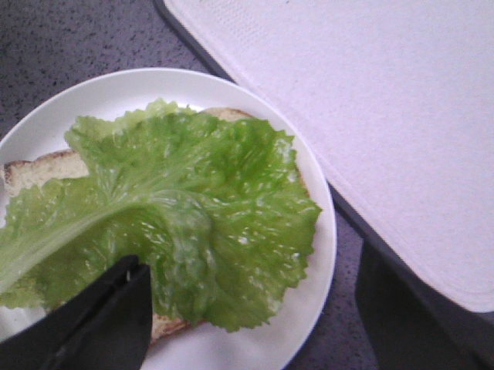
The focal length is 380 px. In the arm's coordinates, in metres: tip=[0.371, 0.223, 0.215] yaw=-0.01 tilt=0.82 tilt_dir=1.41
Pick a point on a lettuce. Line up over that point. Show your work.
Lettuce: pixel (193, 192)
Going straight down, the gripper lands at: (235, 302)
Gap right in the picture ≈ -0.020 m
Gap up in the picture ≈ 0.050 m
Picture right, in the arm's axes = (cos(yaw), sin(yaw)) = (cos(-0.01), sin(-0.01)) = (1.000, -0.010)
Picture up, in the arm's axes = (-sin(yaw), cos(yaw)) = (0.010, 1.000)
Move = gap right * picture right + gap up * picture up = -0.020 * (1.000, -0.010) + 0.050 * (0.010, 1.000) = (-0.019, 0.050) m
Goal = tip + move = (0.371, 0.223) + (-0.019, 0.050) = (0.352, 0.273) m
Length of the move = sqrt((-0.019)^2 + 0.050^2) = 0.053 m
Lined up before the move (within 0.02 m)? 0.053 >= 0.02, so no
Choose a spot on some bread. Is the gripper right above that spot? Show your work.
Bread: pixel (19, 175)
Going straight down, the gripper lands at: (235, 302)
Gap right in the picture ≈ -0.108 m
Gap up in the picture ≈ 0.064 m
Picture right, in the arm's axes = (cos(yaw), sin(yaw)) = (cos(-0.01), sin(-0.01)) = (1.000, -0.010)
Picture up, in the arm's axes = (-sin(yaw), cos(yaw)) = (0.010, 1.000)
Move = gap right * picture right + gap up * picture up = -0.108 * (1.000, -0.010) + 0.064 * (0.010, 1.000) = (-0.107, 0.065) m
Goal = tip + move = (0.371, 0.223) + (-0.107, 0.065) = (0.264, 0.288) m
Length of the move = sqrt((-0.107)^2 + 0.065^2) = 0.125 m
Lined up (within 0.02 m)? 0.125 >= 0.02, so no
